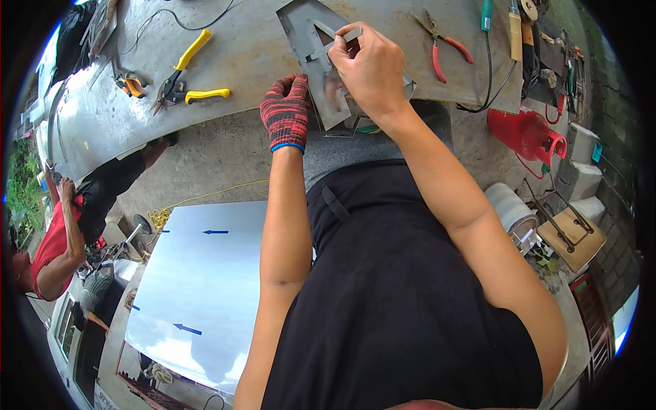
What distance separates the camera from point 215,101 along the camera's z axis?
0.35 m

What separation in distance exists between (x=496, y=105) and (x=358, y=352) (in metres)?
0.54

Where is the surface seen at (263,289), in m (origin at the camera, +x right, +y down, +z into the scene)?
(-0.107, 0.141, 0.313)

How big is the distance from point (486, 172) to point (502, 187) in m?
0.25

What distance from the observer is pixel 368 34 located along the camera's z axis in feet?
0.58

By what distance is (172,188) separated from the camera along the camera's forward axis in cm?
136.3

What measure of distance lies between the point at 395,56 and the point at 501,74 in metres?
0.35

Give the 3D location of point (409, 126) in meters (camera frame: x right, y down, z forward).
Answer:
(0.102, -0.098, 0.241)

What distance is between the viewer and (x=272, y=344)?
0.21 m

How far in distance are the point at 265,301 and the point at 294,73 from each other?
0.39 metres

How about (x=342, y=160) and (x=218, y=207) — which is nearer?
(x=342, y=160)

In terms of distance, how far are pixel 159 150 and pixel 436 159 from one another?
1419 mm

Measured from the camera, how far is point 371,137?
0.48m

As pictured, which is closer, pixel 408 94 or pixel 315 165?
pixel 408 94

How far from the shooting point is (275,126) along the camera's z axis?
0.29 meters

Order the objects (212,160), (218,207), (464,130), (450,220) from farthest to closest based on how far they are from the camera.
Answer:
(218,207) → (212,160) → (464,130) → (450,220)

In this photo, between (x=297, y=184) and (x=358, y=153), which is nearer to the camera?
(x=297, y=184)

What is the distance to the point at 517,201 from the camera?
3.729 feet

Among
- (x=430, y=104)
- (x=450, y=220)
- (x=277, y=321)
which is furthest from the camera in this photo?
(x=430, y=104)

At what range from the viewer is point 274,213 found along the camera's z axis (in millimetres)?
319

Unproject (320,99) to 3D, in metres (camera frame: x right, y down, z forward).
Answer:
(-0.016, -0.197, 0.366)

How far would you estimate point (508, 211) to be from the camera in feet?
3.50

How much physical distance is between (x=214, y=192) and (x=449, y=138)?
148.9cm
